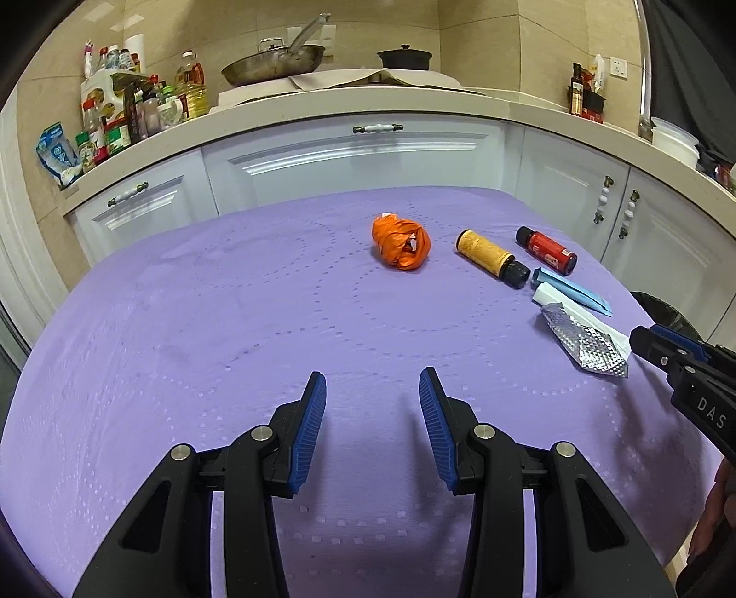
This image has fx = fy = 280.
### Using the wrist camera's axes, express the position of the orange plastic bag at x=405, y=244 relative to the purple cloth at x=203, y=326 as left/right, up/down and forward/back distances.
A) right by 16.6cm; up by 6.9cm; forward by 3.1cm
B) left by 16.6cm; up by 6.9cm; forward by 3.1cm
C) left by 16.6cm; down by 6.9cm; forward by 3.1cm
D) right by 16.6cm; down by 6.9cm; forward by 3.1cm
A

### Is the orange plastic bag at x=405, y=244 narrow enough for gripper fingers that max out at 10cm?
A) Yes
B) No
A

